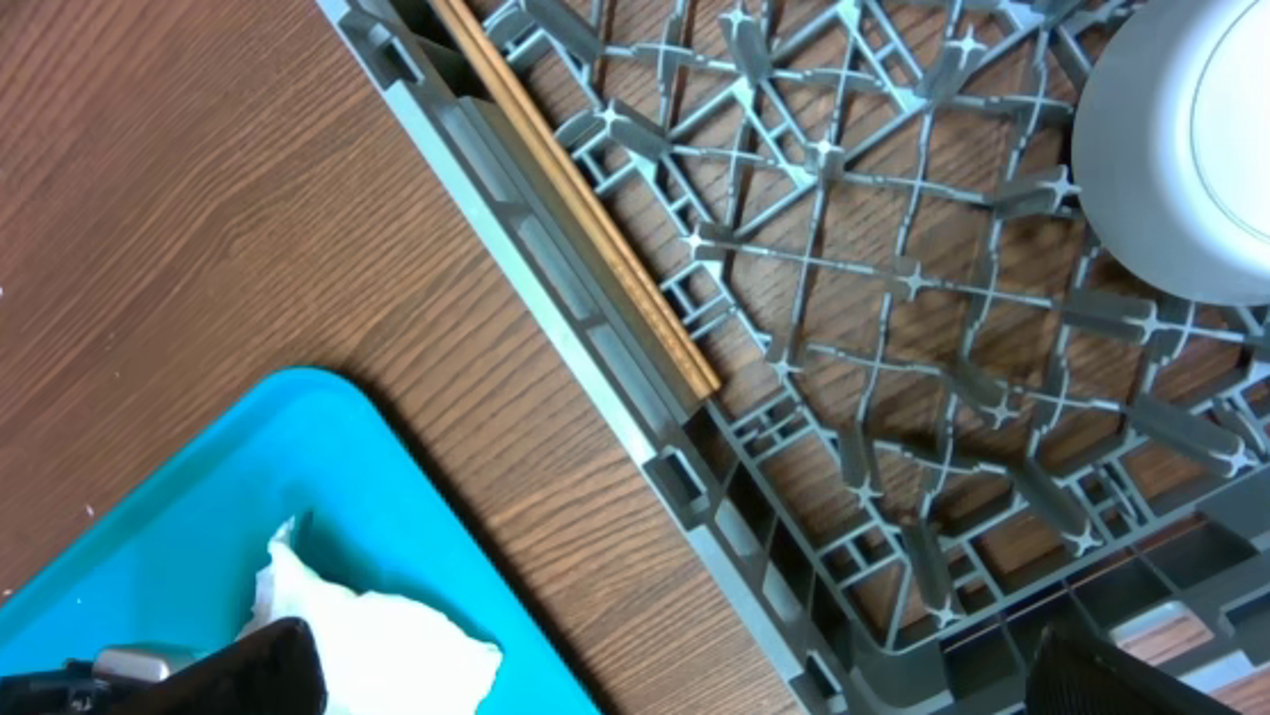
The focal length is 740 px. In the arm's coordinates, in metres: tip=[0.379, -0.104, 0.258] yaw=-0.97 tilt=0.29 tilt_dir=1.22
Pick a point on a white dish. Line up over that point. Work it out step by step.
White dish: at (1262, 142)
Spot straight below the gripper: (771, 358)
Gap right in the image ≈ 0.142 m
Gap up in the image ≈ 0.082 m
Image right, in the arm's axes = (cos(yaw), sin(yaw)) = (cos(-0.97), sin(-0.97)) = (0.565, -0.825)
Image up, in the arm's axes = (-sin(yaw), cos(yaw)) = (0.825, 0.565)
Move = gap right × image right + gap up × image up = 0.142 × (0.565, -0.825) + 0.082 × (0.825, 0.565) = (0.148, -0.071) m
New position = tip + move = (0.379, -0.104) + (0.148, -0.071) = (0.527, -0.175) m
Distance to move = √(0.148² + (-0.071)²) = 0.164 m
Already lined up (within 0.02 m)? 0.164 ≥ 0.02, so no
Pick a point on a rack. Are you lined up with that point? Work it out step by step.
Rack: at (907, 325)
Spot straight below the gripper: (771, 358)
Gap right in the image ≈ 0.062 m
Gap up in the image ≈ 0.017 m
Image right, in the arm's axes = (cos(yaw), sin(yaw)) = (cos(-0.97), sin(-0.97)) = (0.565, -0.825)
Image up, in the arm's axes = (-sin(yaw), cos(yaw)) = (0.825, 0.565)
Move = gap right × image right + gap up × image up = 0.062 × (0.565, -0.825) + 0.017 × (0.825, 0.565) = (0.049, -0.042) m
New position = tip + move = (0.379, -0.104) + (0.049, -0.042) = (0.428, -0.146) m
Distance to move = √(0.049² + (-0.042)²) = 0.065 m
Lined up (within 0.02 m)? 0.065 ≥ 0.02, so no
